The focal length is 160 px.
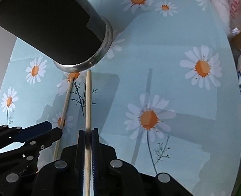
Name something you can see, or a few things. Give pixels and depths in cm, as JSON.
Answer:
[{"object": "tabletop", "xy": [177, 85], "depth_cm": 18.6}]

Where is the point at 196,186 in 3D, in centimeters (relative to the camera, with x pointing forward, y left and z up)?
(14.8, -9.8, -10.3)

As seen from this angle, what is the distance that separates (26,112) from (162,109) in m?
0.237

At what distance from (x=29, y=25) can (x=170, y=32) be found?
0.186 metres

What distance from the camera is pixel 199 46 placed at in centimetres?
18.7

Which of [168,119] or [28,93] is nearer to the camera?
[168,119]

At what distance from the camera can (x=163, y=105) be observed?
0.609 ft

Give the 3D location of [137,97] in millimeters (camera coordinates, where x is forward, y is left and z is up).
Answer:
(198, -22, 1)

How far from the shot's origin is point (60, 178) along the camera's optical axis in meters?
0.069

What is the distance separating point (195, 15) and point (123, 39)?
125mm

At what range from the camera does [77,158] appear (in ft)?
0.272

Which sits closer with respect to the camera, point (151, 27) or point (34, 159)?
point (34, 159)

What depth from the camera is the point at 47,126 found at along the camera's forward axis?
0.205 m

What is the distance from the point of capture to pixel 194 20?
19.5 centimetres

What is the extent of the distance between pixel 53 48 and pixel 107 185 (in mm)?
176

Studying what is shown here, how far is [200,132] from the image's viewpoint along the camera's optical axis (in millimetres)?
164

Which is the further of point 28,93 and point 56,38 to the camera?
point 28,93

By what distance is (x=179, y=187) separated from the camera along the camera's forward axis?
6.6 cm
